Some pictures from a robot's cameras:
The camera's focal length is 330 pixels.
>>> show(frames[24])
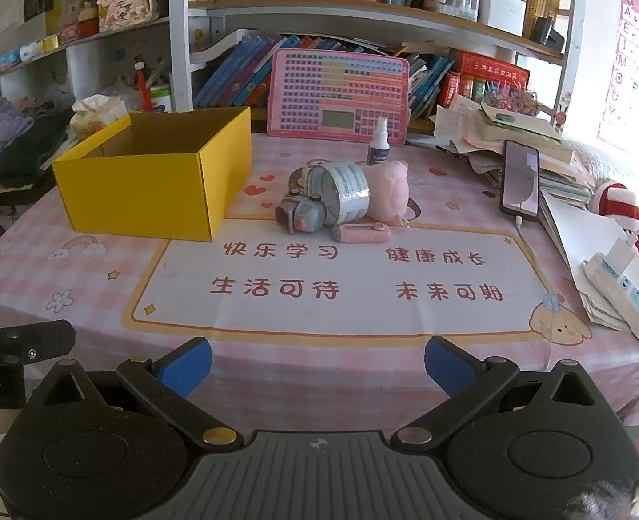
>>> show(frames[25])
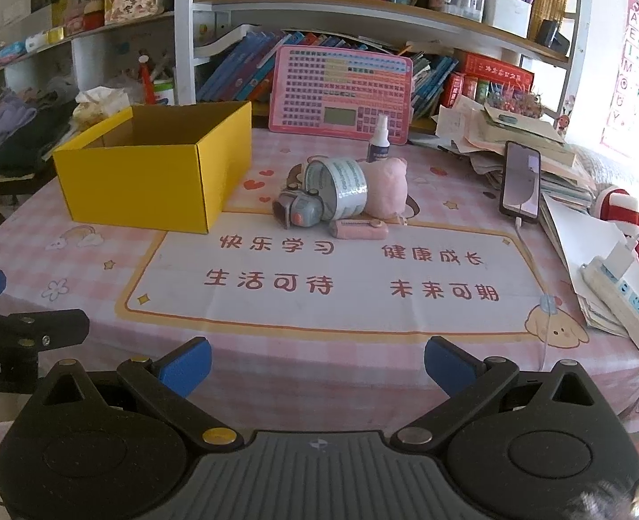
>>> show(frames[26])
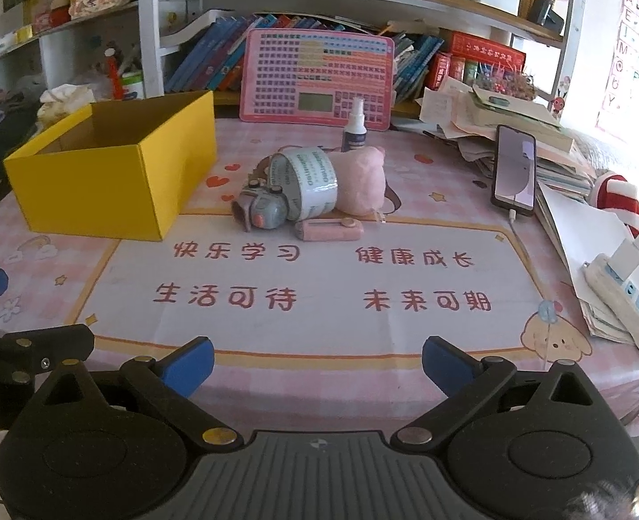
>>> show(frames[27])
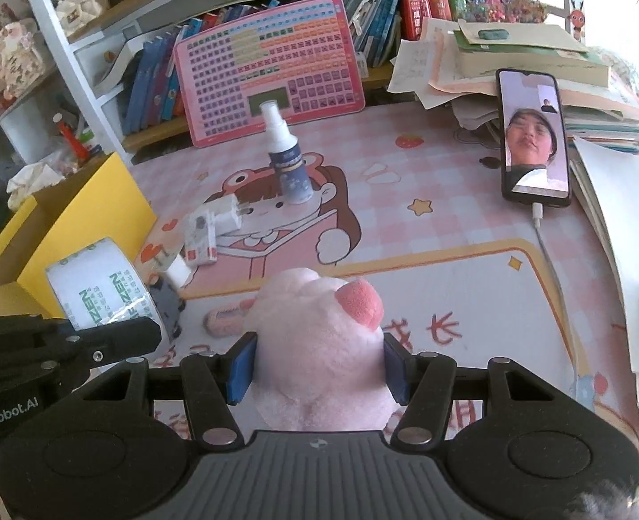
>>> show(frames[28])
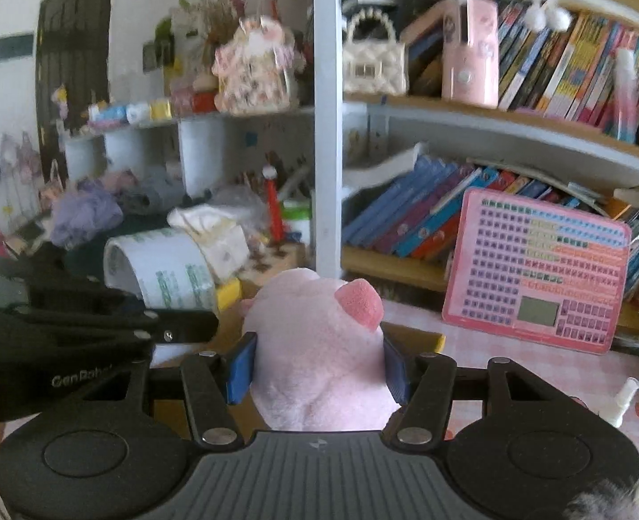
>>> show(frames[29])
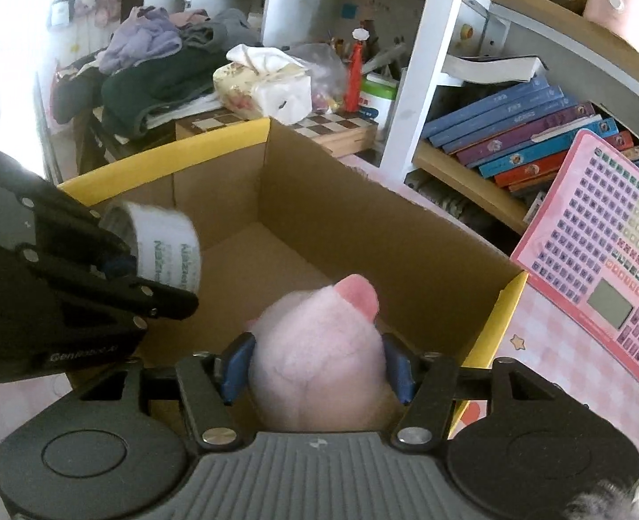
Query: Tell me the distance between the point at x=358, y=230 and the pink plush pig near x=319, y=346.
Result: 151 mm
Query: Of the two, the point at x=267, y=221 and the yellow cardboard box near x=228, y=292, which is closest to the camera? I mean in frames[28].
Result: the yellow cardboard box near x=228, y=292
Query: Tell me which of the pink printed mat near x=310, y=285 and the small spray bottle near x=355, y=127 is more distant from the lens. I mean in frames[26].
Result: the small spray bottle
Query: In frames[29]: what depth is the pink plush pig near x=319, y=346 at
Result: 112 mm
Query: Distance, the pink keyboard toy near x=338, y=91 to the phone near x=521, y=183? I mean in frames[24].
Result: 437 mm
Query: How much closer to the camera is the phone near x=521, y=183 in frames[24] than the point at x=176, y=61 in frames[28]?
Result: 400 mm
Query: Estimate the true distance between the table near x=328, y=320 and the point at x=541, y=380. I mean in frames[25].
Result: 246 mm
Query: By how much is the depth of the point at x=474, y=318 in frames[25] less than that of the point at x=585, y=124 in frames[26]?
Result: 473 mm
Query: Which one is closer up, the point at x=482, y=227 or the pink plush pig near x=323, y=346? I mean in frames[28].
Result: the pink plush pig near x=323, y=346
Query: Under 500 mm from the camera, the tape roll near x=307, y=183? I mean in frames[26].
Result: yep
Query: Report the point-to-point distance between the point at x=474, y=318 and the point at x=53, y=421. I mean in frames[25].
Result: 356 mm
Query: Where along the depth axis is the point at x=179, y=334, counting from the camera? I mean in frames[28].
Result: 162 mm
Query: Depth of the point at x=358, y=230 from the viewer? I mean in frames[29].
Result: 250 mm
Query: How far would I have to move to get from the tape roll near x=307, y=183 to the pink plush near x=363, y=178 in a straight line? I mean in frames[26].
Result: 67 mm
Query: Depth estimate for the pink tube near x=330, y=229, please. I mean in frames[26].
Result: 360 mm
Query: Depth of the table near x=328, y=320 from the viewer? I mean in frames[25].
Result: 311 mm
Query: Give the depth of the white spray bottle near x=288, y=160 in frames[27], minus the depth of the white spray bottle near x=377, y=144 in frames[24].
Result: -169 mm
